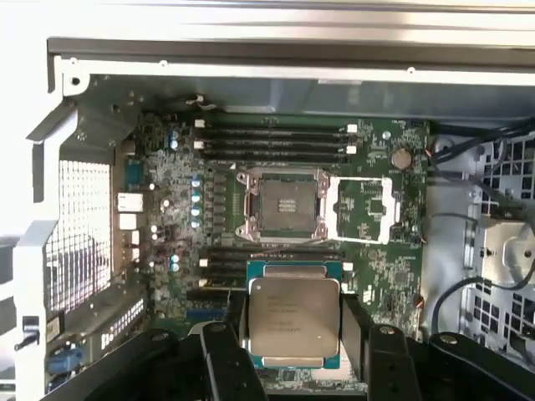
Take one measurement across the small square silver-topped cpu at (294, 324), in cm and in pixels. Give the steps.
Physical span ≈ 3.8 cm
Opposite edges: (294, 279), (294, 357)
Span in the image = 357 - 279 = 78 px
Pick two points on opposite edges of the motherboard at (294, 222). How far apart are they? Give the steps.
Physical span ≈ 28.0 cm
Opposite edges: (149, 222), (421, 223)
Span in the image = √((421 - 149)² + (223 - 222)²) = 272 px
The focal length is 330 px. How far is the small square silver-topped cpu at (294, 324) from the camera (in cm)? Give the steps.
Depth = focal length × physical span / span in the image = 330 × 3.8 / 78 = 16.1 cm
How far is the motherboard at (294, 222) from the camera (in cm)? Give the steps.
Depth = focal length × physical span / span in the image = 330 × 28.0 / 272 = 34.0 cm
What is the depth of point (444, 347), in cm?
10.1
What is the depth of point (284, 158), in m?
0.33
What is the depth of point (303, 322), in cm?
15.6
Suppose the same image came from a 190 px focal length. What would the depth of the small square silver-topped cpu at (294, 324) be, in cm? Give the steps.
Depth = focal length × physical span / span in the image = 190 × 3.8 / 78 = 9.3 cm
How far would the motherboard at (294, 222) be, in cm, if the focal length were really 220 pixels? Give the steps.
Depth = focal length × physical span / span in the image = 220 × 28.0 / 272 = 22.6 cm
